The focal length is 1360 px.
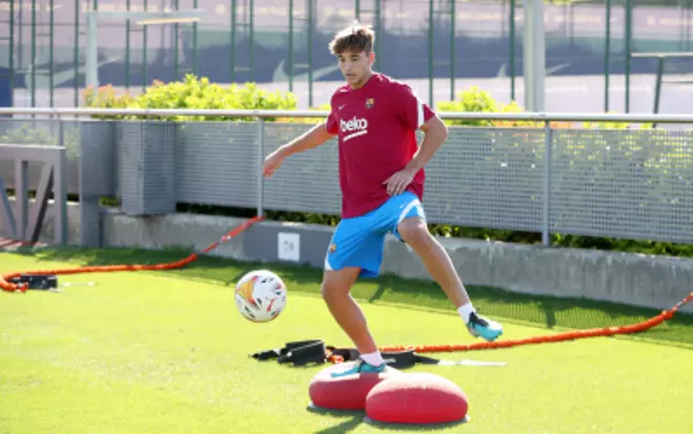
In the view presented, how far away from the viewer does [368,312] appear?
11.5 metres

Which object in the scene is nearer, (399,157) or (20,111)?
(399,157)

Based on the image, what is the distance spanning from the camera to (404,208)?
24.6 feet

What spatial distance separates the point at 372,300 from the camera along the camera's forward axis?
12211mm

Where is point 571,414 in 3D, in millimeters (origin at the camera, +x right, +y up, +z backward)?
(1230, -1078, -7445)

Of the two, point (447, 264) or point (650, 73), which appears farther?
point (650, 73)

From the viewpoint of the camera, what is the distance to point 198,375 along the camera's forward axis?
863cm

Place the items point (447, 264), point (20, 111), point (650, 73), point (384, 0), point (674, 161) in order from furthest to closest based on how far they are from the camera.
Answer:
point (384, 0) → point (650, 73) → point (20, 111) → point (674, 161) → point (447, 264)

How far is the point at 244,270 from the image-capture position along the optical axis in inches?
556

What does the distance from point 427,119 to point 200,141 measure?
331 inches

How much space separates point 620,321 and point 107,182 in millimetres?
7887

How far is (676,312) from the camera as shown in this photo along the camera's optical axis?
10.9m

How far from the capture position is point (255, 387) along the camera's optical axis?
823cm

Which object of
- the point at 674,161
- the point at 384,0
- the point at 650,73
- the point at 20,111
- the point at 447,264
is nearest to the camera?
the point at 447,264

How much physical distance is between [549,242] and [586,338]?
2.30 m

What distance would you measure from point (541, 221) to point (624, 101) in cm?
1615

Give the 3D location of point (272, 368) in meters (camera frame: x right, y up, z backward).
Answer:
(-0.48, -0.98, -8.87)

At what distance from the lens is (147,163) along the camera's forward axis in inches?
625

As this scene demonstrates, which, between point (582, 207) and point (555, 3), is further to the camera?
point (555, 3)

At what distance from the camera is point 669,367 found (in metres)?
8.91

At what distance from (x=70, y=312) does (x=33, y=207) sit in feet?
19.0

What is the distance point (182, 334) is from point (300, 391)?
94.4 inches

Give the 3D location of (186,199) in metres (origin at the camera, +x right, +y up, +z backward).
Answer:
(-1.89, 0.21, -16.06)
